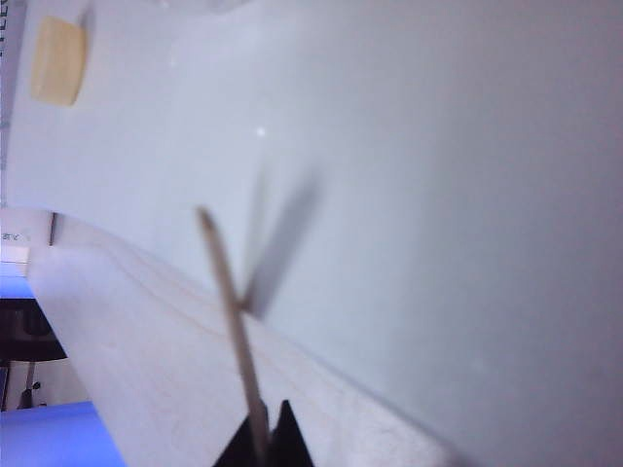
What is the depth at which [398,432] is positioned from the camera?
11.6 centimetres

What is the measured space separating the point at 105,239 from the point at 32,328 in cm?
130.5

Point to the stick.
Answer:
(229, 303)

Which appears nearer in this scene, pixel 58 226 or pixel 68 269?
pixel 68 269

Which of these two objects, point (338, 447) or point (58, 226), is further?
point (58, 226)

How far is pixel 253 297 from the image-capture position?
0.076 meters

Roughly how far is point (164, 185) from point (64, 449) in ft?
2.066

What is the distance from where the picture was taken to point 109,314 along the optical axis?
12.34 inches

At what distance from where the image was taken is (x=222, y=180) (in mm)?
89

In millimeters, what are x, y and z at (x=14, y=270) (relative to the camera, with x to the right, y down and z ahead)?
(-382, 49, 560)

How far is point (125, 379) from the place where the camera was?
27.9 centimetres

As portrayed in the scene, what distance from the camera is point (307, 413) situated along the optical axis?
0.474 feet

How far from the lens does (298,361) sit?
0.493 feet

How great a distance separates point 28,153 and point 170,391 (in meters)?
0.179

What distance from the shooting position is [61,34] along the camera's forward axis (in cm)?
17.7

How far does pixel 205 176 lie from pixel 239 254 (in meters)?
0.023

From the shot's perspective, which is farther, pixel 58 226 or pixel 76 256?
pixel 58 226

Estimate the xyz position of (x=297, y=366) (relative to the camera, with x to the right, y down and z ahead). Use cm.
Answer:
(-0.7, 4.6, 15.1)
